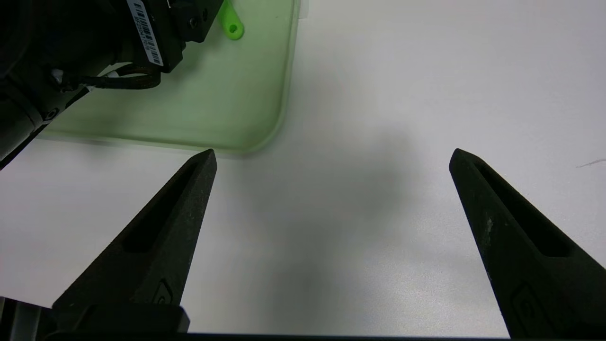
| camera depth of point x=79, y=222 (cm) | 25 |
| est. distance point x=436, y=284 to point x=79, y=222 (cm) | 28 |
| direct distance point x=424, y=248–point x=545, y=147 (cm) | 10 |
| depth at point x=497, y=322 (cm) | 19 |
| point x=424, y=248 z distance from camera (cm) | 20 |
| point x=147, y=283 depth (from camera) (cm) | 7 |
